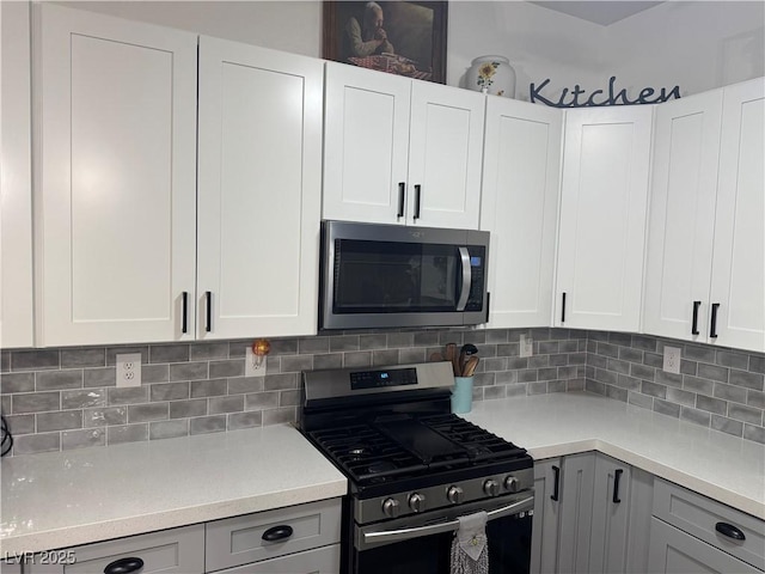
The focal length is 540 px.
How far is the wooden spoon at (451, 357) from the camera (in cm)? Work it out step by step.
Opposite edges: (453, 342), (455, 376)
Actual size across the view: about 16.0 cm
Apparent size = sqrt((455 - 453)^2 + (376 - 342)^2) = 34 px
Distance from the camera = focal length * actual size / apparent size = 540 * 16.0 / 34 = 254.1 cm
